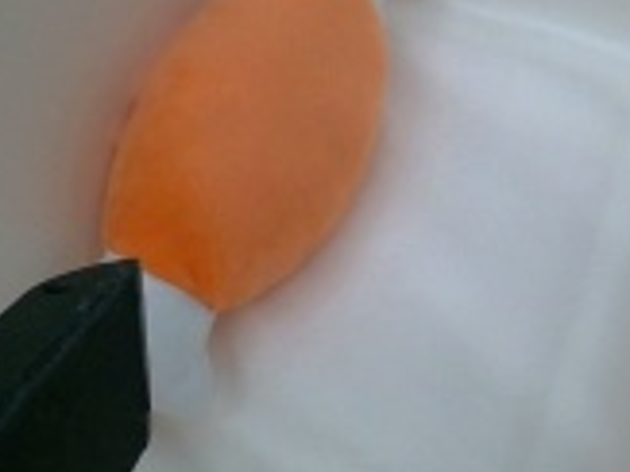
Operator: Compare the surface at (168,36) with the surface at (21,114): which one is closer to the camera? Answer in a sentence.
Robot: In this photo, of the surface at (168,36) and the surface at (21,114), the one closer to the camera is the surface at (21,114).
Operator: How far from the camera would you say the surface at (291,172) is in cm? Answer in a sentence.
Robot: The camera is separated from the surface at (291,172) by 26.5 cm.
Operator: Check whether the distance from the camera to the surface at (454,245) is below 10 cm.
Robot: no
Operator: What is the distance between the camera and the surface at (187,125) in cm? Answer in a sentence.
Robot: The z-distance from the camera to the surface at (187,125) is 25.2 cm.
Operator: How far is the surface at (148,17) from where the picture was taken in cm? Answer in a sentence.
Robot: The distance between the lens and the surface at (148,17) is 26.4 cm.
